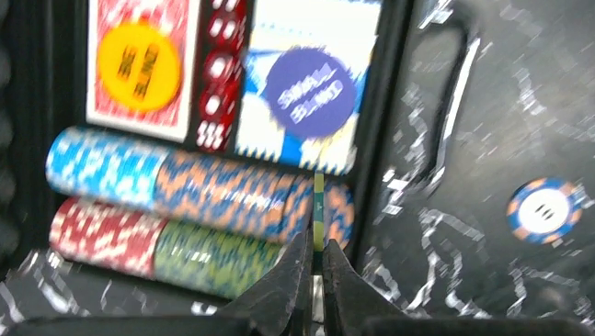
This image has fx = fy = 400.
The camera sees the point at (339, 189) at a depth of 22.2 centimetres.
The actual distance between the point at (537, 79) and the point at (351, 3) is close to 11.4 centimetres.
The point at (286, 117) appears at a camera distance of 21.2 centimetres.
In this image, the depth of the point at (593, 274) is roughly 23.3 centimetres.
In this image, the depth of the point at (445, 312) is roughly 25.8 centimetres.
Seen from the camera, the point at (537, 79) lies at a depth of 21.8 centimetres.
